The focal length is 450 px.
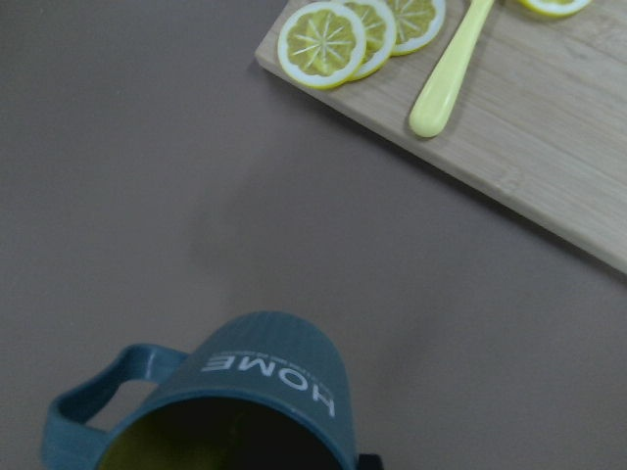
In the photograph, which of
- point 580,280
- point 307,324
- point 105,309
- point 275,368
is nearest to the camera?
point 275,368

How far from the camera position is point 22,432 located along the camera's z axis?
0.996 ft

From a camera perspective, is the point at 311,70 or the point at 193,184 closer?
the point at 311,70

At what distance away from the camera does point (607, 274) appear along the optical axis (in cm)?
26.9

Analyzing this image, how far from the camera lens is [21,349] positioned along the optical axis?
0.313 metres

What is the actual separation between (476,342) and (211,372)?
0.636 feet

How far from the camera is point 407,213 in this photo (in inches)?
11.45

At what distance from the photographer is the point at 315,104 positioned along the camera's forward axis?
310 millimetres

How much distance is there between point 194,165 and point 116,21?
135 millimetres

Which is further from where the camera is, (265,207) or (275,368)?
(265,207)

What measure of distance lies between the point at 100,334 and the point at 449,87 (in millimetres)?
278

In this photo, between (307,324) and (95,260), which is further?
(95,260)

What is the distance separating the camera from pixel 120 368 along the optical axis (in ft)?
0.597

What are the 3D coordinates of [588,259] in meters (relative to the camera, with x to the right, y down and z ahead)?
(0.164, 0.016, 0.272)

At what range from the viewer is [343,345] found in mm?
284

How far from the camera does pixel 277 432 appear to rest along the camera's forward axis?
0.616 ft

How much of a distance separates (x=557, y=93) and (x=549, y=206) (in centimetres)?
7.0

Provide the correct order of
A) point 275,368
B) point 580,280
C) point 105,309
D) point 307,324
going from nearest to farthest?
point 275,368
point 307,324
point 580,280
point 105,309

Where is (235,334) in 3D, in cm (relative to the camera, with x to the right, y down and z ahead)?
(-2.8, 3.6, 16.0)

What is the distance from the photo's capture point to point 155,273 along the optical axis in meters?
0.308

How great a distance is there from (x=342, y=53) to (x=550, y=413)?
0.821 ft

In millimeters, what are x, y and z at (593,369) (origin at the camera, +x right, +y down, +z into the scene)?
(162, 79, 263)

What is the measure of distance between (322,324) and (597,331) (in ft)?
0.533
